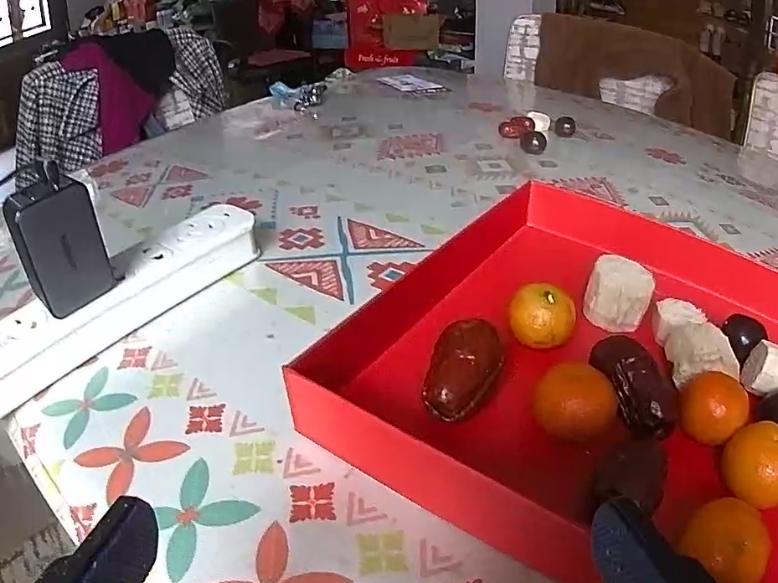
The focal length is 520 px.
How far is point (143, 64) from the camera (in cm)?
84.3
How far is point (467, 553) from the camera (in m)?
0.169
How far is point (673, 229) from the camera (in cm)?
28.1
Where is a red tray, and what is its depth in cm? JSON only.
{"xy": [482, 263], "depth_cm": 30.7}
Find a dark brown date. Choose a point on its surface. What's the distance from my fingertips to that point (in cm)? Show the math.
Where the fingertips would meet: pixel (375, 483), depth ≈ 13.1 cm
Dark brown date: pixel (468, 349), depth ≈ 20.8 cm
Forward = object depth - fingertip depth = 20.8 - 13.1 = 7.7 cm
Right of the fingertips ≈ 3.8 cm
Down from the fingertips ≈ -3.5 cm
Total distance = √(forward² + right² + down²) = √(7.7² + 3.8² + (-3.5)²) = 9.3 cm
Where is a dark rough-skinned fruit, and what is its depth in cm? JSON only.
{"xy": [743, 331], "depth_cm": 22.4}
